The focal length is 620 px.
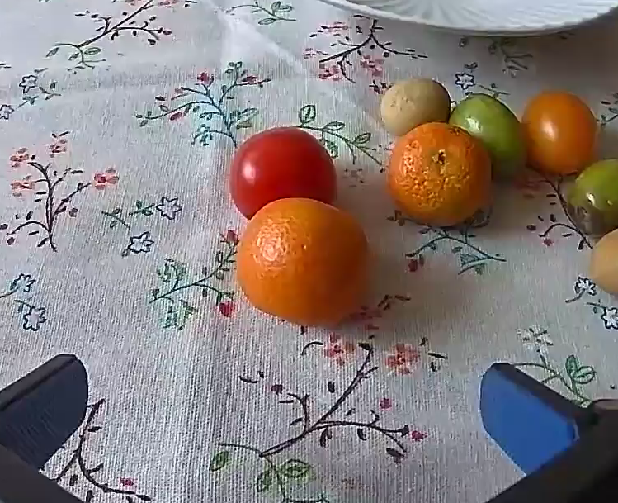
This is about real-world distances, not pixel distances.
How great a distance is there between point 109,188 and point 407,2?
0.515 feet

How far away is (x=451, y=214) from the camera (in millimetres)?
206

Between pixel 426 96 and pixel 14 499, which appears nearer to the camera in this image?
pixel 14 499

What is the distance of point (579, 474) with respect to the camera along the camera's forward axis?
73 mm

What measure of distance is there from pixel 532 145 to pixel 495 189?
0.074 feet

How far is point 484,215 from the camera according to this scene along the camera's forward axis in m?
0.222

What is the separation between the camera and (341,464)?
171 millimetres

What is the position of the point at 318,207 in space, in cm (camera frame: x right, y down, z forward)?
(0.3, -1.3, 18.0)

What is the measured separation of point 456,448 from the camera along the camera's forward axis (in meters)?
0.173

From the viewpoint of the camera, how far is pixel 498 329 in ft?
0.642

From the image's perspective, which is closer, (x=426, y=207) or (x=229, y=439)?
(x=229, y=439)

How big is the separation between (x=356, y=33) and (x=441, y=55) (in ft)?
0.134

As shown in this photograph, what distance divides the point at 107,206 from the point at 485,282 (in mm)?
141

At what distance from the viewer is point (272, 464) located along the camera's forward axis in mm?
171

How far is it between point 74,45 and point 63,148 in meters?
0.070

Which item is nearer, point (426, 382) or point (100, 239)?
point (426, 382)

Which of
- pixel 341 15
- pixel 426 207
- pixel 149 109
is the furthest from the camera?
pixel 341 15

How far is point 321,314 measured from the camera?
7.07 inches

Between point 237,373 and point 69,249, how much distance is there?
79 millimetres

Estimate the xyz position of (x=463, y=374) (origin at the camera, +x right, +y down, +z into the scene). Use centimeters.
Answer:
(4.8, 3.9, 18.6)

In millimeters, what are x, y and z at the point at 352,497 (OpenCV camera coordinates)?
(13, 70, 166)

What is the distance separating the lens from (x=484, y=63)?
0.266 meters

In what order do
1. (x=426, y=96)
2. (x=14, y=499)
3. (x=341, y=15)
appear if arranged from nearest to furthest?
(x=14, y=499)
(x=426, y=96)
(x=341, y=15)
